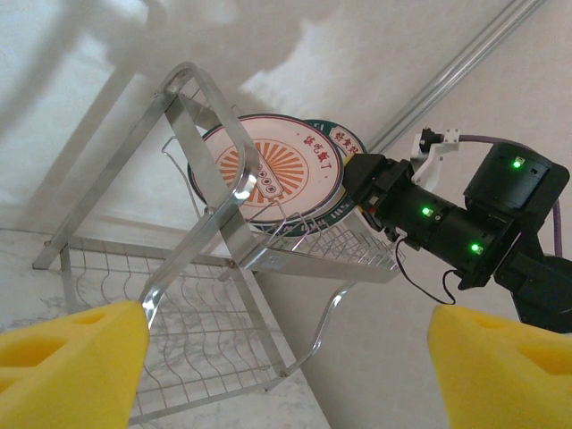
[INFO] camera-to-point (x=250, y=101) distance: 57 centimetres
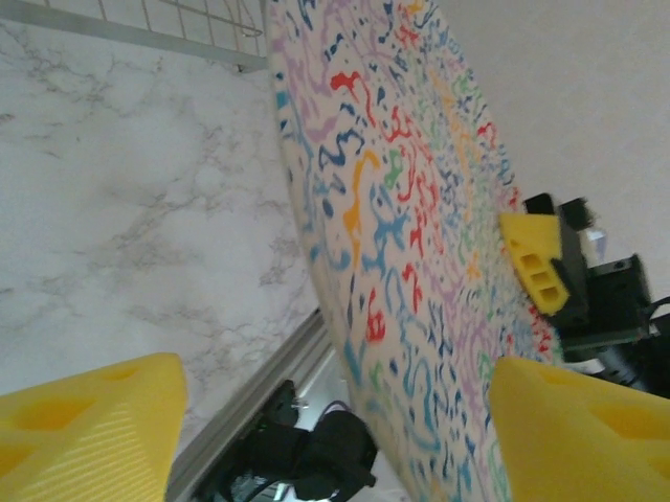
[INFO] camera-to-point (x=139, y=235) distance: 35 centimetres
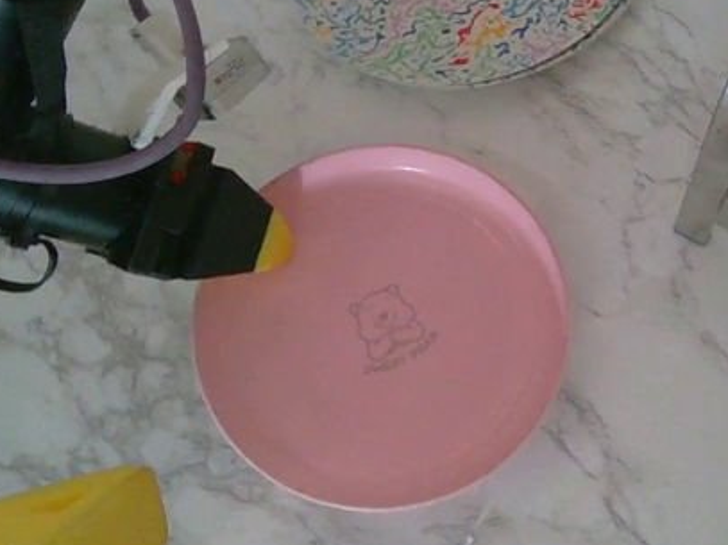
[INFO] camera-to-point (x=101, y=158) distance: 32 centimetres
